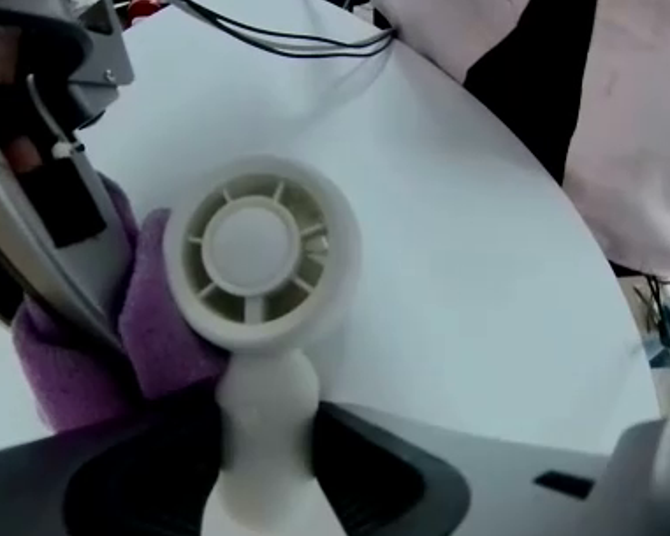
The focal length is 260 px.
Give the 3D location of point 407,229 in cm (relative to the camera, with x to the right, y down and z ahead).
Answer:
(3.8, -2.0, 14.3)

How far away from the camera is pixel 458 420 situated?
118 millimetres

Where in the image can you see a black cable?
(278, 39)

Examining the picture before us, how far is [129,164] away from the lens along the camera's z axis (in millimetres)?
145

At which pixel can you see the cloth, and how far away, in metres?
(95, 343), 0.060 metres

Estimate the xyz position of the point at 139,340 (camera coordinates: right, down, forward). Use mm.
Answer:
(-58, 22, 64)

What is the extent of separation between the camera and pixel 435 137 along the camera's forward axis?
0.533 ft

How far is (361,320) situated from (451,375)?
5.2cm

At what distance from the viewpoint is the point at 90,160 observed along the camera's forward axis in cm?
14.5

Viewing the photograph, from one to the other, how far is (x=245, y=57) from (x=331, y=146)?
0.412 feet

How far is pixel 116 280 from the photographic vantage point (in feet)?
0.218

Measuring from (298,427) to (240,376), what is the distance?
0.099 feet

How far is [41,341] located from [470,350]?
17.7cm

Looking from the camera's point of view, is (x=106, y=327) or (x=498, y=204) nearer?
(x=106, y=327)

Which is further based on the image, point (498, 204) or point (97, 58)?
point (498, 204)

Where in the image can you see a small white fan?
[259,245]

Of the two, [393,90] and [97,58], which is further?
[393,90]

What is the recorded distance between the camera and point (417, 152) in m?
0.158

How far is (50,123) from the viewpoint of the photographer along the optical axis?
0.044 metres

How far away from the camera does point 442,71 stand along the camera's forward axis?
0.186m
